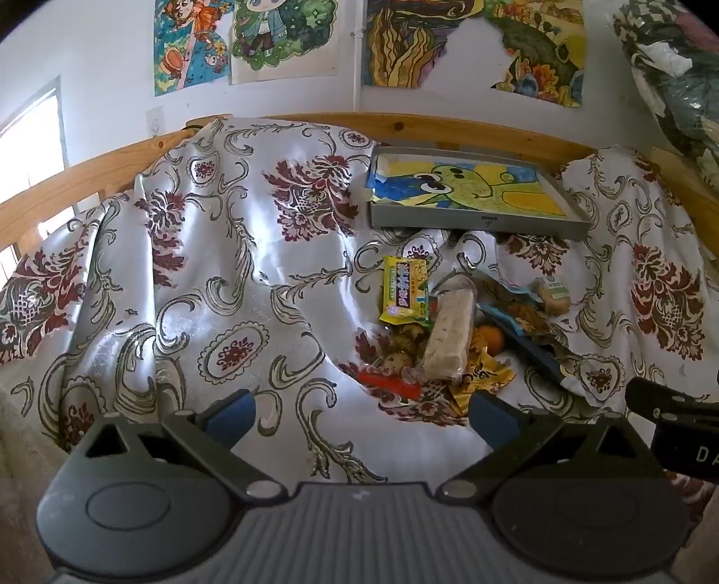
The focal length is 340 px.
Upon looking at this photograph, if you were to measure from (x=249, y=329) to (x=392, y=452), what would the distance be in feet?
0.624

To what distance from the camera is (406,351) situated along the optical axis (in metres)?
0.325

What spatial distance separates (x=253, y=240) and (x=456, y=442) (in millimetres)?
303

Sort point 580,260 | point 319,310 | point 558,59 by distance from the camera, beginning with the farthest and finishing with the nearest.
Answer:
point 558,59, point 580,260, point 319,310

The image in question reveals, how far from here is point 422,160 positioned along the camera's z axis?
2.028ft

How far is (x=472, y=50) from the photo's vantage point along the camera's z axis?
0.539 m

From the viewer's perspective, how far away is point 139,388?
0.206 metres

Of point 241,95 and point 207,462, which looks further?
point 241,95

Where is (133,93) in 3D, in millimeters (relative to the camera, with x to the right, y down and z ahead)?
(-650, -618, 619)

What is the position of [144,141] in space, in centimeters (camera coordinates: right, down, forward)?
(-40.2, -31.3, 45.8)

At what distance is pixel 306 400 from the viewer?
232 millimetres

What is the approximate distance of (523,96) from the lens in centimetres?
58.3

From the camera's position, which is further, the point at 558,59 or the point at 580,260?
the point at 558,59

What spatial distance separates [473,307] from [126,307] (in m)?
0.347

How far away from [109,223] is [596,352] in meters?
0.580

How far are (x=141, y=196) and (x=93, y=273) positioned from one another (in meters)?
0.132

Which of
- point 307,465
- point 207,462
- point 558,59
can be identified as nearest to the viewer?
point 207,462

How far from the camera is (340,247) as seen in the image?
1.396ft

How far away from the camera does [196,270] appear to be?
0.354m

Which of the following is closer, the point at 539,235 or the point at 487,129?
the point at 539,235

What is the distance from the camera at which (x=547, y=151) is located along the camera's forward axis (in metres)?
0.589

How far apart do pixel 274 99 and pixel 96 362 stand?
697mm

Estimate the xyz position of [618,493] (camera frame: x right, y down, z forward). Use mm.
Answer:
(53, 38, 45)
